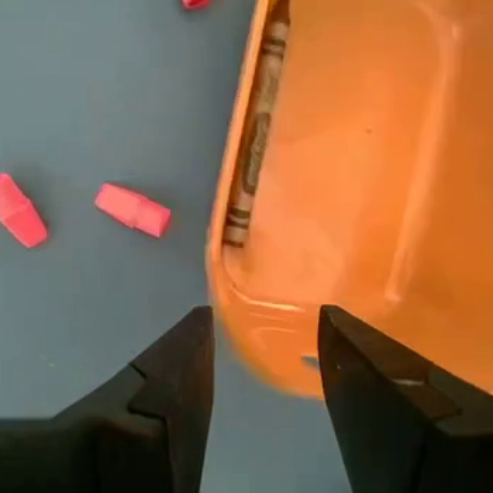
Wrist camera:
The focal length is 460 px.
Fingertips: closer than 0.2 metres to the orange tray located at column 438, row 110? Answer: Yes.
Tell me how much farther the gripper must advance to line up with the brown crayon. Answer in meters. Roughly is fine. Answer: Close to 0.07 metres.
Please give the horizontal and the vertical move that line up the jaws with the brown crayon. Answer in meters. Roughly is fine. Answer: Shift 0.00 metres to the left and 0.03 metres up.
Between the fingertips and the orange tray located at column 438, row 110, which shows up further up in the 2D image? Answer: In the 2D image, the orange tray located at column 438, row 110 appears further up.
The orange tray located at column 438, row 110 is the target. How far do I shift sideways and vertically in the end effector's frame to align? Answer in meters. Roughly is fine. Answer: The alignment correction needed for the orange tray located at column 438, row 110 in the gripper's own frame is 0.07 metres to the right and 0.04 metres up.
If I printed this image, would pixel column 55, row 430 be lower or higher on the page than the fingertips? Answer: In the image, pixel column 55, row 430 appears lower than the fingertips.
